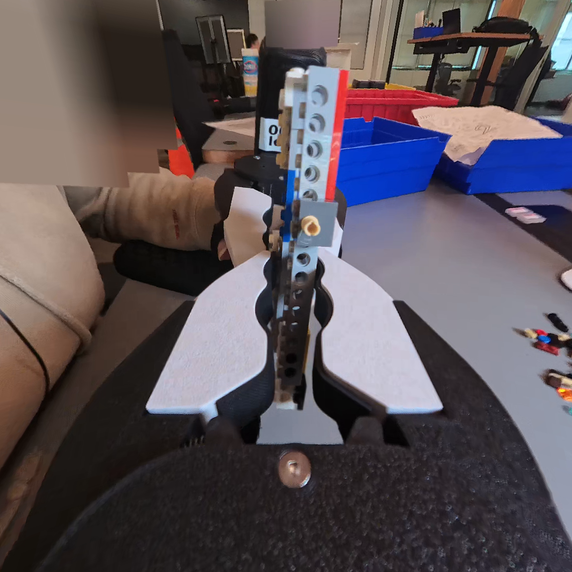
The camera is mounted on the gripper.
Operator: farther from camera: point column 36, row 378 than the tan pin @ column 310, row 226? Yes or no?
Robot: yes
Operator: If I'm looking through this camera, how far away is point column 40, row 411? Roughly is fine.
Robot: 0.21 m
Operator: what depth is point column 23, row 372 at
Roughly is fine.
Robot: 0.18 m
Operator: Point column 325, row 343 is how far from the camera? Roughly is fine.
Robot: 0.08 m
Operator: What depth does the camera see point column 497, row 189 at? Roughly is fine.
Robot: 0.52 m
Operator: depth of point column 389, row 231
Roughly is fine.
Robot: 0.41 m
